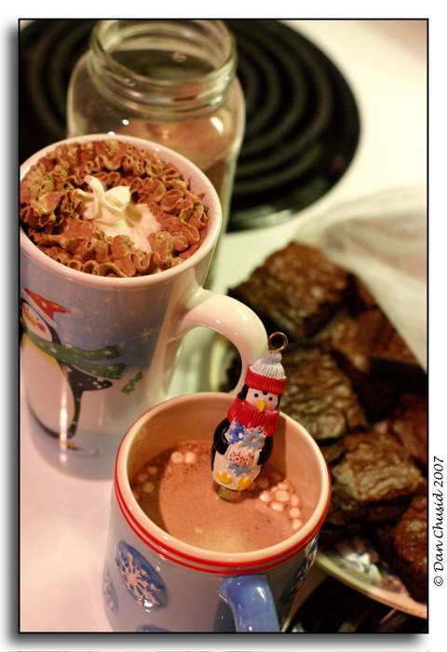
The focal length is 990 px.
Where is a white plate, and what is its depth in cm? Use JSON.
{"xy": [341, 553], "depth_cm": 47.1}
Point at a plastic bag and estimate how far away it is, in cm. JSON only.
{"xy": [383, 253], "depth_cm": 60.0}
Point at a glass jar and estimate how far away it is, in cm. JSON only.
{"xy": [164, 91], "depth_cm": 49.2}
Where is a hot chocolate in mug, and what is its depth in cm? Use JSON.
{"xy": [115, 335], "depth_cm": 41.3}
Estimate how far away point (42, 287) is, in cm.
40.8
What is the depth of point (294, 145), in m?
0.655
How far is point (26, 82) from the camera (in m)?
0.640
